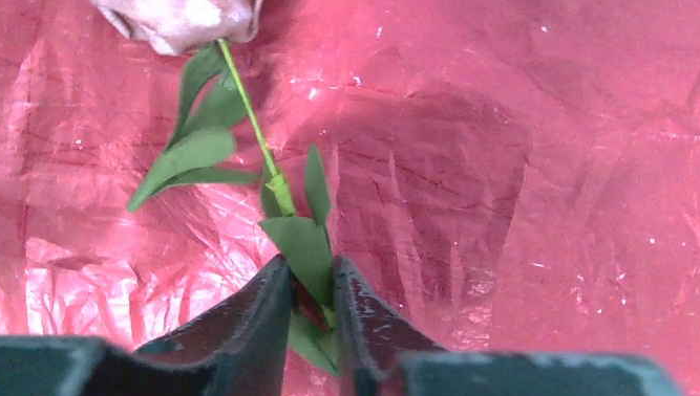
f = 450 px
Between point [372, 267] and point [510, 215], what's the distance in centimetres? ~4.9 centimetres
Between point [30, 28] and point [324, 192], what's the distance in centimetres? ~10.1 centimetres
Between point [48, 212] and point [254, 239], what's the distance in centimetres? ~6.7 centimetres
Find the depth of point [30, 28]. Answer in centimetres. ~13.1 centimetres
So is point [324, 192] further from the camera than 8.7 centimetres, would you say? Answer yes or no. yes
please estimate depth for point [299, 145]
Answer in centimetres. ~14.6 centimetres
Estimate the camera's range to point [254, 239]. Answer in centimetres. ~15.0 centimetres
Give the depth of point [48, 212] relative to the camera. Answer in centimetres. ~14.2 centimetres
